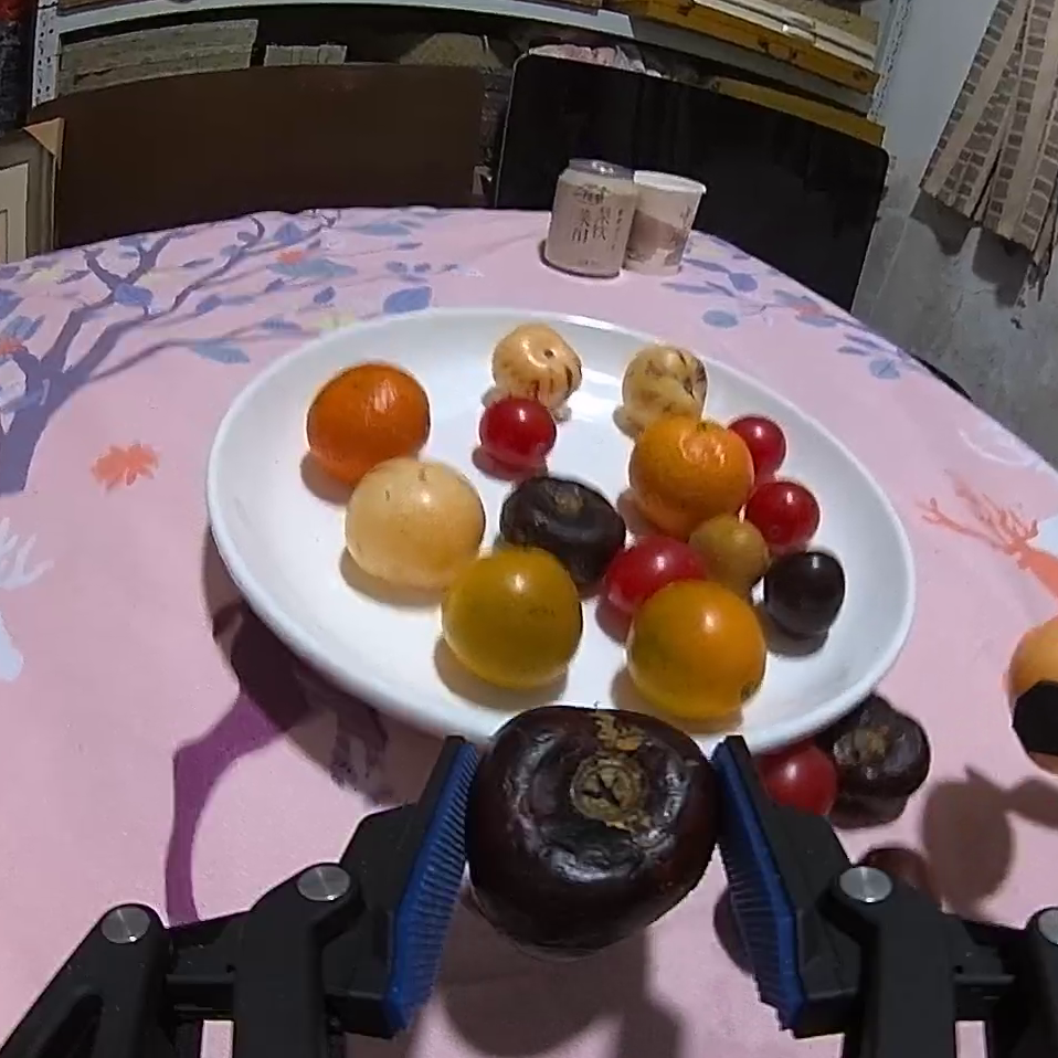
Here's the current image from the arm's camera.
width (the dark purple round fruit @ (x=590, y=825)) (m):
0.040
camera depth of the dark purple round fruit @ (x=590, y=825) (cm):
10.2
